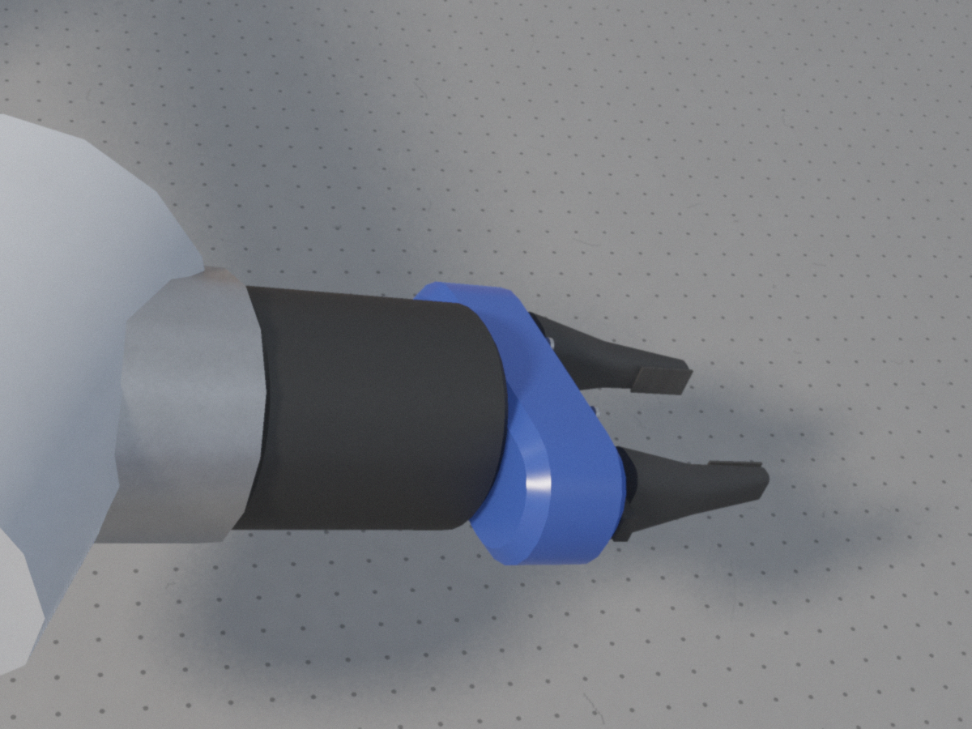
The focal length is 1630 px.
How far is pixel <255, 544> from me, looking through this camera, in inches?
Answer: 24.2in
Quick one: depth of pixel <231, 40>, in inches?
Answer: 32.7in
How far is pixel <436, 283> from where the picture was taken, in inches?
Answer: 20.3in
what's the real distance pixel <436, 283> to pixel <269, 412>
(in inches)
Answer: 4.2in
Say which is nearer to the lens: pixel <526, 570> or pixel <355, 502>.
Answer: Pixel <355, 502>
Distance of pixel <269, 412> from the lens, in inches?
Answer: 16.7in
